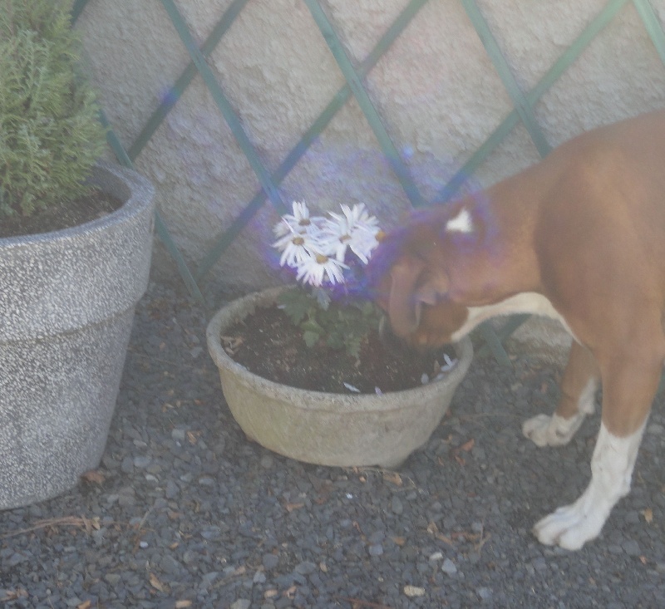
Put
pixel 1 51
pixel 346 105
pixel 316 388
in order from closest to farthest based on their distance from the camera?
pixel 1 51, pixel 316 388, pixel 346 105

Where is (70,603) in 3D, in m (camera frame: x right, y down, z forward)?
(-0.70, 0.80, 2.22)

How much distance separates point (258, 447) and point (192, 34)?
168cm

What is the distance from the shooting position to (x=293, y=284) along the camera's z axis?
298cm

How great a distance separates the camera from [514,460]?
9.53 ft

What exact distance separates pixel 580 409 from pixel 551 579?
0.72 metres

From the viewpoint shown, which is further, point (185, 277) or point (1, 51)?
point (185, 277)

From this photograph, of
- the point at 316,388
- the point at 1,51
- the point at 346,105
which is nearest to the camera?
the point at 1,51

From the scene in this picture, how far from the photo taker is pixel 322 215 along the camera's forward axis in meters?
3.46

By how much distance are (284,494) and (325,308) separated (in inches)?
24.2

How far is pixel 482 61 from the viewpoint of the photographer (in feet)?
9.71

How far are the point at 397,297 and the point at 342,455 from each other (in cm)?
58

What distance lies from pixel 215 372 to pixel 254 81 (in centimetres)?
118

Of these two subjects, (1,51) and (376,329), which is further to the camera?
(376,329)

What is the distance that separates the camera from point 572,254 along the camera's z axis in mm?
2312

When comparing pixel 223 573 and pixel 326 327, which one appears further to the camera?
pixel 326 327

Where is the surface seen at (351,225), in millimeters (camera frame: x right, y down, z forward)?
(61, -256, 2686)

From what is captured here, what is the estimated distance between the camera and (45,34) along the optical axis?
237 centimetres

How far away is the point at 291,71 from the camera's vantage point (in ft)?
10.7

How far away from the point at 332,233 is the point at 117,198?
2.29 ft

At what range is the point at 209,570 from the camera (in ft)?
7.77

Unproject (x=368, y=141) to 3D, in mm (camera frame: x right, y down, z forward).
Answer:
(141, -636, 3240)

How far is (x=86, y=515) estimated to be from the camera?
252 centimetres
